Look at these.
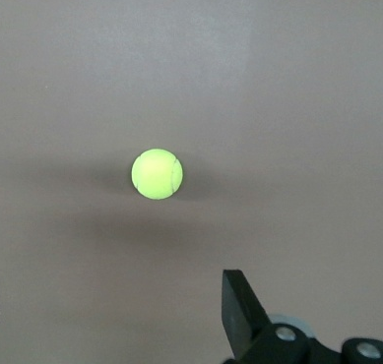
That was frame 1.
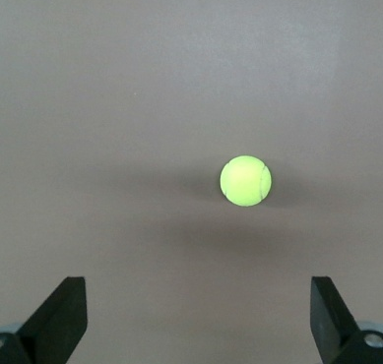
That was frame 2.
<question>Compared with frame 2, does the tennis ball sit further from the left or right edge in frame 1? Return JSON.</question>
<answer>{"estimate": "right"}</answer>
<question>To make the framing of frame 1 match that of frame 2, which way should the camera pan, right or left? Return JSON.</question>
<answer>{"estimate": "left"}</answer>
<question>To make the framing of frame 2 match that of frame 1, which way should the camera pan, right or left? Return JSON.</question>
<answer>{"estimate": "right"}</answer>
